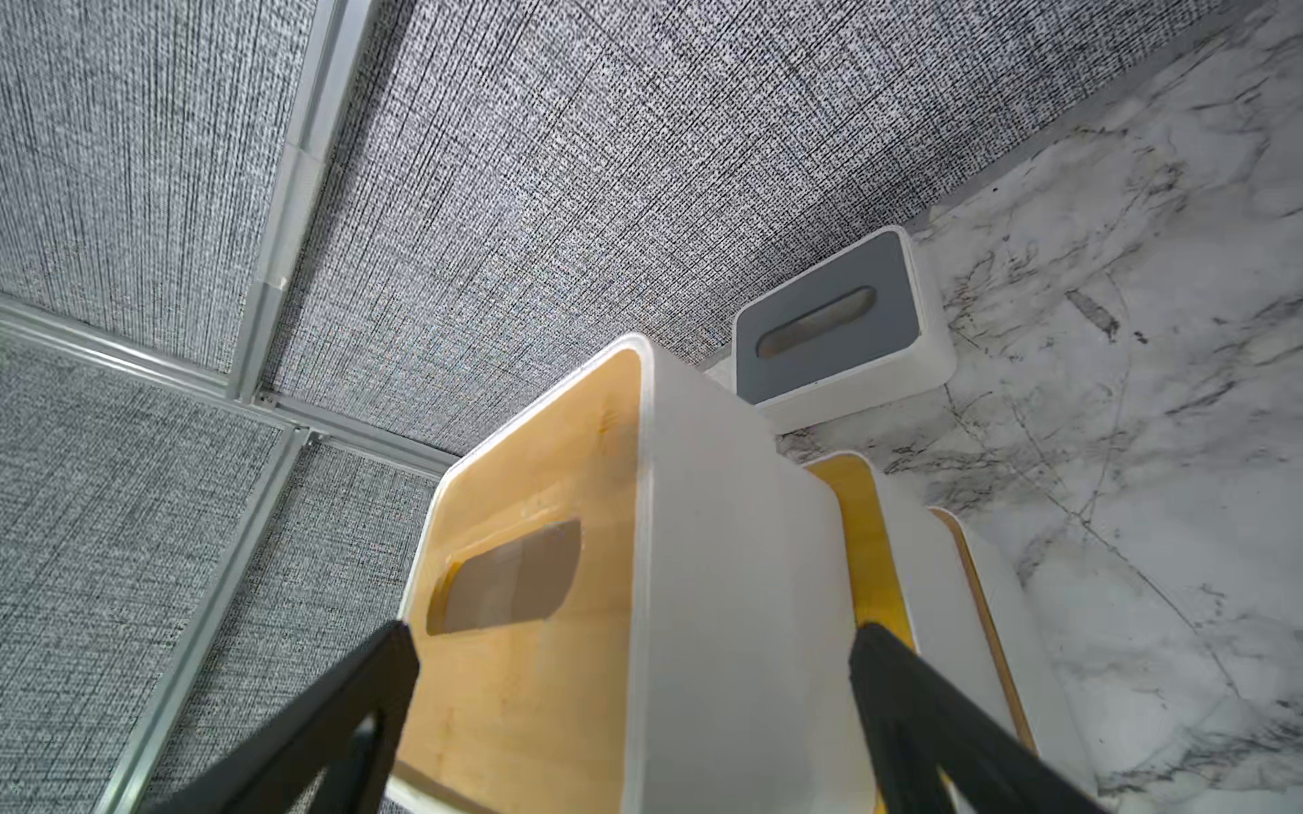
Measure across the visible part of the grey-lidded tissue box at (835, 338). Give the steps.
Physical size ≈ 13.5 cm
Edges: (813, 266), (858, 410)
Size in the image = √((858 − 813)² + (410 − 266)²) = 151 px
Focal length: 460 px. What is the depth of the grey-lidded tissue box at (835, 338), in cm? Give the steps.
Distance from the camera = focal length × physical size / size in the image = 460 × 13.5 / 151 = 41.1 cm
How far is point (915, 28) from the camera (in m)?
0.36
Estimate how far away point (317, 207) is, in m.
0.48
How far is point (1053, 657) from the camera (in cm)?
26.6
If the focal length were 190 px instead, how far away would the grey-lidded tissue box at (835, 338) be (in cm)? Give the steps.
Distance from the camera = focal length × physical size / size in the image = 190 × 13.5 / 151 = 17.0 cm
